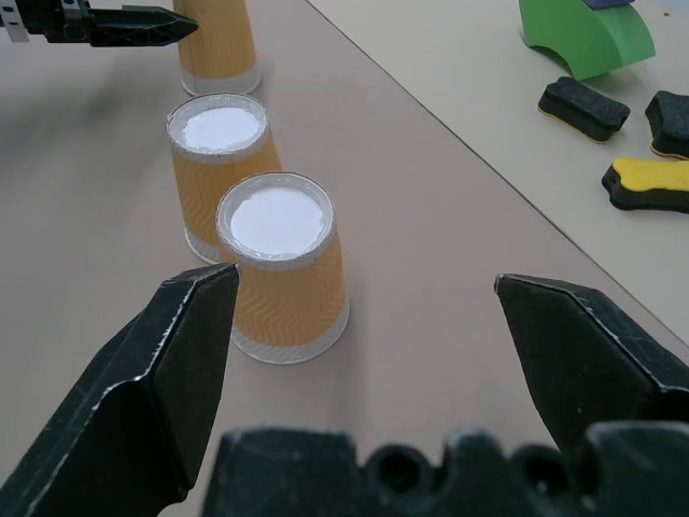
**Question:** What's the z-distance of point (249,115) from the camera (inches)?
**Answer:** 9.2 in

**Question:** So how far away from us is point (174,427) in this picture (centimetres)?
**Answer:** 6.3 cm

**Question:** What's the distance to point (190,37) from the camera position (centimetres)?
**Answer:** 33.5 cm

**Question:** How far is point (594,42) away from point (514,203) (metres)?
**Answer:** 0.198 m

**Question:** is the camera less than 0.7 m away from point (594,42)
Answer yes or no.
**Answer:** yes

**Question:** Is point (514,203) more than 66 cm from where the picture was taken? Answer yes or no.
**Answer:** no

